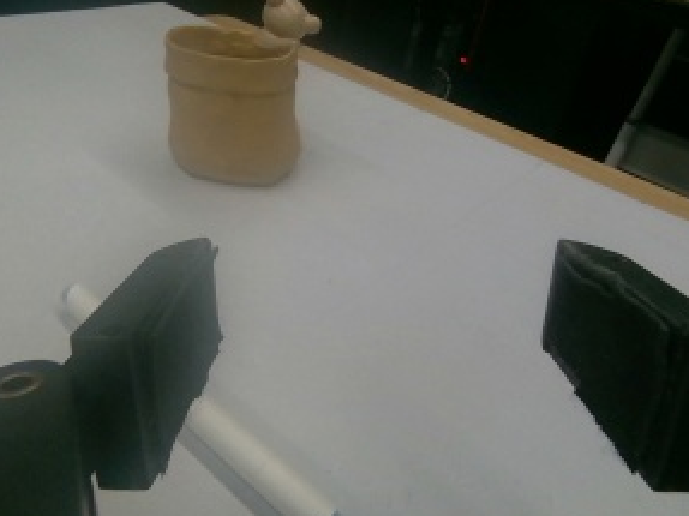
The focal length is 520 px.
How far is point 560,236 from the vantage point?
33.3 centimetres

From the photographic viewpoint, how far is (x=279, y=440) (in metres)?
0.187

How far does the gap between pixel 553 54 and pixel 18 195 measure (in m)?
1.689

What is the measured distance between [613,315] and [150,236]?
24.0 cm

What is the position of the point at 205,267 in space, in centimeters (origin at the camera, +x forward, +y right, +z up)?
(8.9, -2.4, -0.2)

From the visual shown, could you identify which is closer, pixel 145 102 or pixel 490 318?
pixel 490 318

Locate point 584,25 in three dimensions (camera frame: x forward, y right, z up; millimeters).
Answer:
(1494, 688, 669)

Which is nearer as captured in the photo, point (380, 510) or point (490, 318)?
point (380, 510)

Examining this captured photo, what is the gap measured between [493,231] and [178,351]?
0.904 ft

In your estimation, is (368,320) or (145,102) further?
(145,102)

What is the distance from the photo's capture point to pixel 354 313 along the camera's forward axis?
0.247m

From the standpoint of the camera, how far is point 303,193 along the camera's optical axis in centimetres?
32.9

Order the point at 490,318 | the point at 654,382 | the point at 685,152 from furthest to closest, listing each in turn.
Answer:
1. the point at 685,152
2. the point at 490,318
3. the point at 654,382

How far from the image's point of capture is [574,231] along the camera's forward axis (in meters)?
0.340

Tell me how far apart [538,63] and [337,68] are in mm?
1326

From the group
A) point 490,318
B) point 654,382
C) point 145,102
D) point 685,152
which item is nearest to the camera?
point 654,382

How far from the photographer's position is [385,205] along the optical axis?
333mm

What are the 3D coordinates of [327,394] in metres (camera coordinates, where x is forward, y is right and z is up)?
(0.206, -0.007, -0.054)

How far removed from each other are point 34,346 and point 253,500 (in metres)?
0.108

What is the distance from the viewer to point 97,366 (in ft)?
0.213

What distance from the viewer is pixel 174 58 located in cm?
29.0

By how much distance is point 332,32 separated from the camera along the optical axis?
5.172 ft

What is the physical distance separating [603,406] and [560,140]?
5.719 ft
